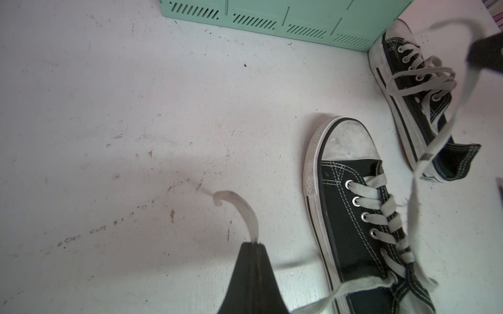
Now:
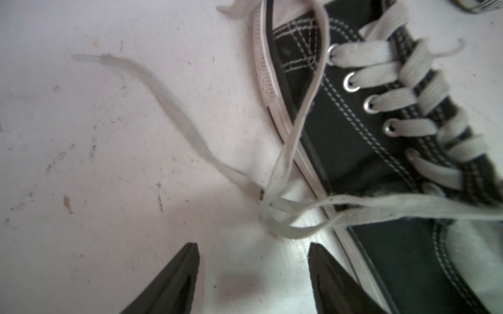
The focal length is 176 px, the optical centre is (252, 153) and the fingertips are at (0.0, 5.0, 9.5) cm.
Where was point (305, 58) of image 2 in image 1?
[335, 180]
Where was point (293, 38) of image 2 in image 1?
[331, 169]
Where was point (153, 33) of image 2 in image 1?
[251, 131]
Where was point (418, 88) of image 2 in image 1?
[389, 218]
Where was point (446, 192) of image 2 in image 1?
[398, 279]
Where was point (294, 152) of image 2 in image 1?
[318, 230]
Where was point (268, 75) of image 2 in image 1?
[313, 181]
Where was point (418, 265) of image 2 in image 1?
out of view
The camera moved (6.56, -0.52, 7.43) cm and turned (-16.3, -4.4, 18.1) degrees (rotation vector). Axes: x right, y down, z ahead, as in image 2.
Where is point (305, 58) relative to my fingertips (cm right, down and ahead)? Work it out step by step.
In image 1: (335, 180)
Lens distortion: small
Corrected for the turn = (335, 180) rotated by (16.3, 4.4, -18.1) degrees = (350, 99)
Parallax in x = 350 - 305 = 45 px
Pixels from centre = 350 - 252 = 98 px
Depth = (focal length · move right - pixels from centre · move ahead) / parallax = (176 · 6.56 - 98 · 7.43) / 45 = (1154.56 - 728.14) / 45 = 426.42 / 45 = 9.5 cm
Right of the camera ≈ 2.8 cm
Down from the camera ≈ -4.9 cm
From the fingertips = (right, down, depth) - fingertips = (2.8, -4.9, 9.5) - (0.0, 5.0, 9.5) = (2.8, -9.9, 0.0) cm
Would the fingertips close on that exact spot? no
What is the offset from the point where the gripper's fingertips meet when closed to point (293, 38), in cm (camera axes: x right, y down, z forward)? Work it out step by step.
In image 1: (331, 169)
Lens distortion: small
Corrected for the turn = (331, 169) rotated by (16.3, 4.4, -18.1) degrees = (344, 89)
Parallax in x = 344 - 293 = 51 px
Pixels from centre = 344 - 252 = 92 px
Depth = (focal length · move right - pixels from centre · move ahead) / parallax = (176 · 6.56 - 92 · 7.43) / 51 = (1154.56 - 683.56) / 51 = 471 / 51 = 9.2 cm
Right of the camera ≈ 2.1 cm
Down from the camera ≈ -5.6 cm
From the fingertips = (right, down, depth) - fingertips = (2.1, -5.6, 9.2) - (0.0, 5.0, 9.5) = (2.1, -10.6, -0.3) cm
Would the fingertips close on that exact spot? no
